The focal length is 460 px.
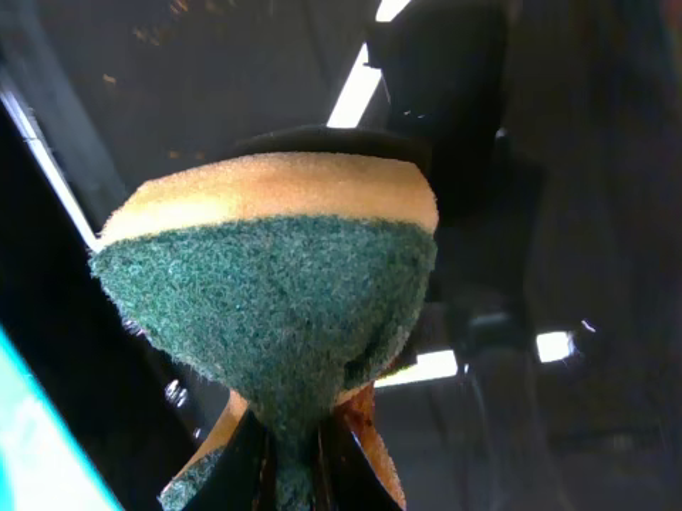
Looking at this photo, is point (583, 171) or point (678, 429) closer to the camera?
point (583, 171)

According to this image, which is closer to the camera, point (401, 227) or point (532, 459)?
point (401, 227)

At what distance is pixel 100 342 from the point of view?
139mm

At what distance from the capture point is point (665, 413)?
129mm

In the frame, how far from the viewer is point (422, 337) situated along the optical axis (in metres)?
0.131

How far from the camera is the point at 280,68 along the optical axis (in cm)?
10.8

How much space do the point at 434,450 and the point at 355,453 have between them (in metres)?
0.088

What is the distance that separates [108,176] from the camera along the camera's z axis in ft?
0.413

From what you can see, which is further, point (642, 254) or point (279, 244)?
point (642, 254)

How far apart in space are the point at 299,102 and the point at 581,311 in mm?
87

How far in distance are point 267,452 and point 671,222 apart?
0.101m

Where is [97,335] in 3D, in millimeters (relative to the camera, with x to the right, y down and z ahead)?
(-77, 26, 139)

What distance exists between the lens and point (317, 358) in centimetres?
7.9

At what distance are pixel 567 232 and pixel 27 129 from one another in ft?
0.483

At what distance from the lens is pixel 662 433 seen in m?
0.131

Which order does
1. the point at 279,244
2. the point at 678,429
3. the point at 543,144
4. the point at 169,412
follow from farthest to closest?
1. the point at 169,412
2. the point at 678,429
3. the point at 543,144
4. the point at 279,244

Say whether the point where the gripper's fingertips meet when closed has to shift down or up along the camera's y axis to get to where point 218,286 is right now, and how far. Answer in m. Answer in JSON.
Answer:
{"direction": "up", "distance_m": 0.029}

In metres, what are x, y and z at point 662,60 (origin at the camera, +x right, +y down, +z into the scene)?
(0.064, -0.039, 0.099)

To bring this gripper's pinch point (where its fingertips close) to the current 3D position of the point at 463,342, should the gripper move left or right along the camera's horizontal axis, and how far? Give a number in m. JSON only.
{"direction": "right", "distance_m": 0.044}

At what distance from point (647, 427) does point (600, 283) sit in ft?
0.149

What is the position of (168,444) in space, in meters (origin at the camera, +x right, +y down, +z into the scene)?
(-0.061, 0.067, 0.157)

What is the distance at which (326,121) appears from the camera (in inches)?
4.41

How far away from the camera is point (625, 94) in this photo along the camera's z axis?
4.01 inches

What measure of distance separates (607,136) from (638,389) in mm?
67

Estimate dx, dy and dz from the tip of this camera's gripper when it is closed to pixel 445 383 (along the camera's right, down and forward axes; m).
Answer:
(0.040, 0.002, 0.042)

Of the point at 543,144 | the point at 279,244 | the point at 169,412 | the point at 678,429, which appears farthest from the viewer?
the point at 169,412

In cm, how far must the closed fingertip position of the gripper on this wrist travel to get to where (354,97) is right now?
7.4
